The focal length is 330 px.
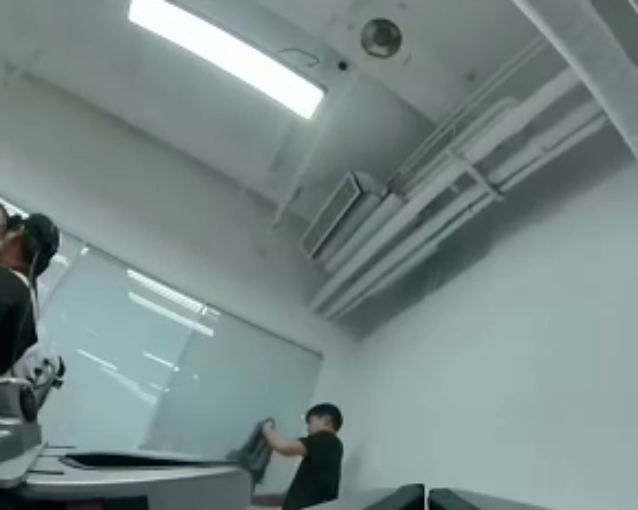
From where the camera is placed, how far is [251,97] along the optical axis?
2.500 m

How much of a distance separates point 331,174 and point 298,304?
1119 millimetres

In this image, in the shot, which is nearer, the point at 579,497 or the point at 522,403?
the point at 579,497

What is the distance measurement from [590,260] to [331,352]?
2187 millimetres

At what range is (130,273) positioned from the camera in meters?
2.599

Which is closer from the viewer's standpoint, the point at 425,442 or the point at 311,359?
the point at 425,442

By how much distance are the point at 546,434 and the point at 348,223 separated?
1.793 m

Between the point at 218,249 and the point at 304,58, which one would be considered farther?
the point at 218,249

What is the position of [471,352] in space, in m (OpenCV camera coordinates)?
(0.760, 0.489, 1.504)

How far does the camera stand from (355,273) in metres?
2.527

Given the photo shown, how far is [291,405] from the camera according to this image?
2.502 meters

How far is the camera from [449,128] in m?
1.830

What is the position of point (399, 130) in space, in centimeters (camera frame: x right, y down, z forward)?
(51.7, -87.9, 227.1)

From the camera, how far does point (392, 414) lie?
6.132 feet

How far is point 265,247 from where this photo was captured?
3103mm

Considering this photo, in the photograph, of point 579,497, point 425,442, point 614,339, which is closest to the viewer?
point 579,497

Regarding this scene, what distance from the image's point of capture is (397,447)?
1.654m

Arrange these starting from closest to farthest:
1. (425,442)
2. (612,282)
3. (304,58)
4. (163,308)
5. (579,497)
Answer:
(579,497) < (612,282) < (425,442) < (304,58) < (163,308)

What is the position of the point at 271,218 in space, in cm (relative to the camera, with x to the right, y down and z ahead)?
(-44.1, -33.8, 325.8)

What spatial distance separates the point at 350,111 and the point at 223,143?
114.6 cm

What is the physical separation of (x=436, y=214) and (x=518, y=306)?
75.6 cm

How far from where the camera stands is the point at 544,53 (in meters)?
1.479

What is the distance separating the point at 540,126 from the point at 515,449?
152.9cm
